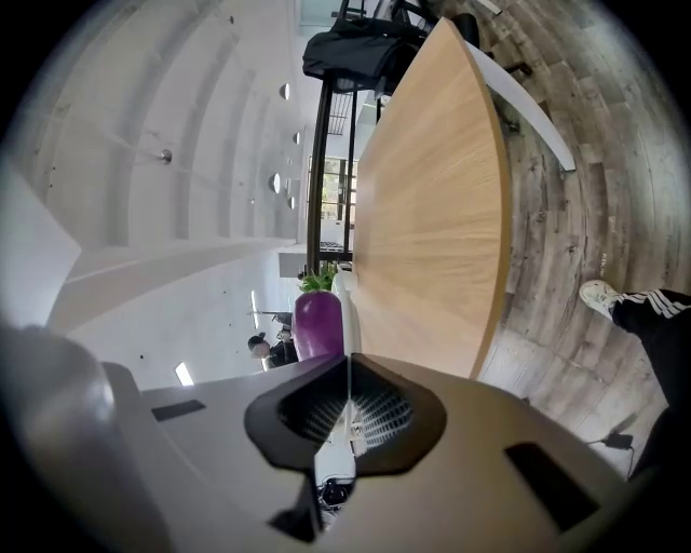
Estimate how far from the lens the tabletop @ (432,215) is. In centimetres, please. 23.3 centimetres
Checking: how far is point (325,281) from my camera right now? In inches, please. 26.1 inches
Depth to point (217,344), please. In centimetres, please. 306.4 centimetres
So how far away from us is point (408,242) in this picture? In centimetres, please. 30.7 centimetres
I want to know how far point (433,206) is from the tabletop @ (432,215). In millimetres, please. 14 millimetres
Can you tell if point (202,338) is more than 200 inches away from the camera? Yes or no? No
